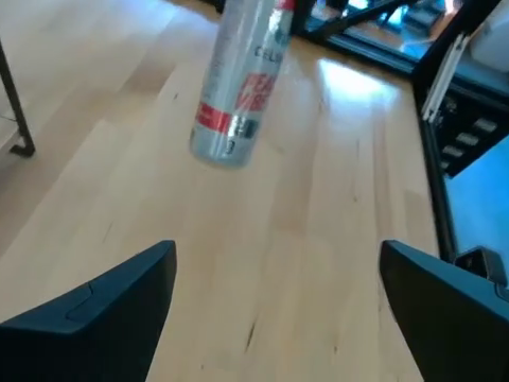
Determine the left-right offset of the can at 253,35 from the fingertips. [centimeters]
Answer:
0.3 cm left.
Measured only along the gripper's pointing direction, how far away from the fingertips is the can? [centimeters]
Answer:
That'd be 18.4 cm.
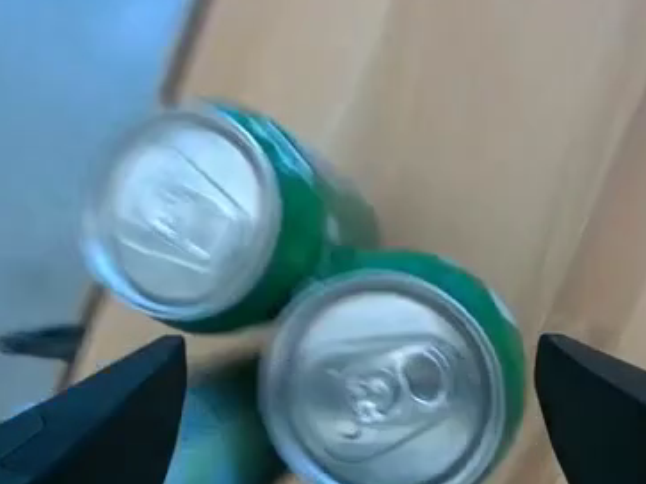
Determine the left-right offset of the green aluminium Sprite can at 218,216 from the fingertips. [centimeters]
Answer:
3.1 cm left.
Measured only along the gripper's pointing direction, how far away from the fingertips is the green aluminium Sprite can at 218,216? [centimeters]
Answer:
That'd be 4.4 cm.
